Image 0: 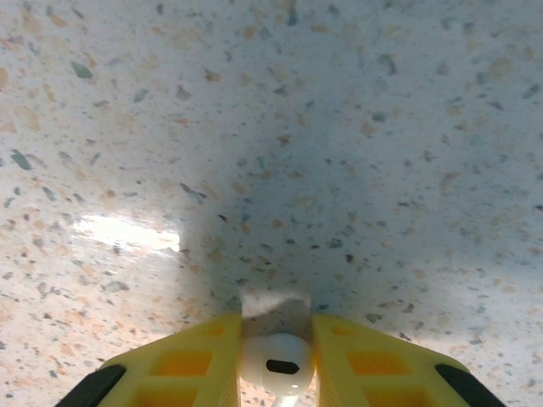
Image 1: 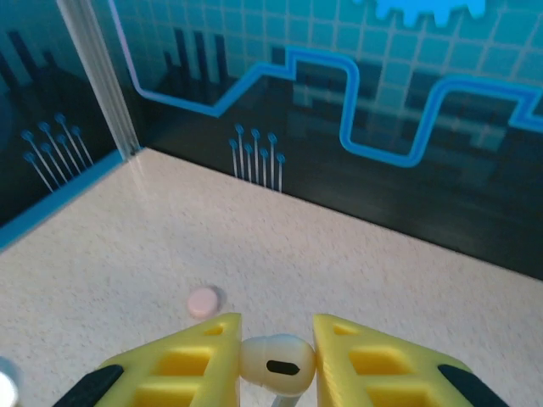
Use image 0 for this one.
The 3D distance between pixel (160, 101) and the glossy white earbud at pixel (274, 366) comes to 0.072 m.
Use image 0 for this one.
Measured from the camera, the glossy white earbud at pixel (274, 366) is 0.088 m away.
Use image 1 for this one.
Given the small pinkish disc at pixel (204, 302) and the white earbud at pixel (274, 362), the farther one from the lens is the small pinkish disc.
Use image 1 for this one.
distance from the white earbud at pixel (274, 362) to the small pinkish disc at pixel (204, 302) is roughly 0.441 m
